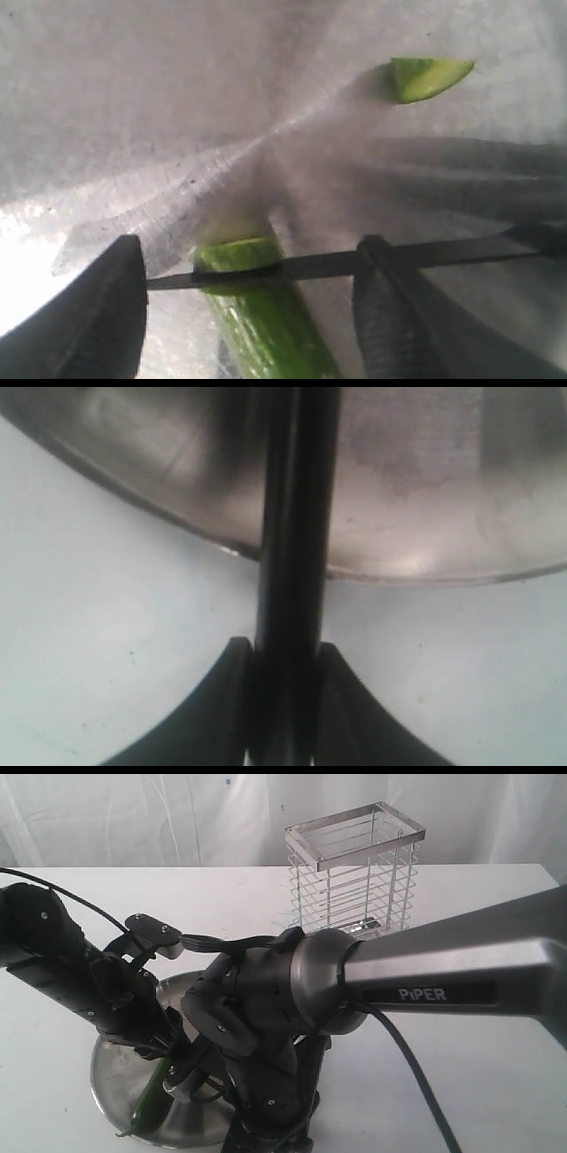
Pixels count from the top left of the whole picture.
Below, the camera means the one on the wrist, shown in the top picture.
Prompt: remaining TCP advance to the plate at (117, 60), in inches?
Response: around 2.4 inches

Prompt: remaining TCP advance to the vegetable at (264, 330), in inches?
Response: around 0.6 inches

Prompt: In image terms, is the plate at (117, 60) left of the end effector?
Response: yes

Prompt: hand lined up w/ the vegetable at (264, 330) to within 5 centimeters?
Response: yes

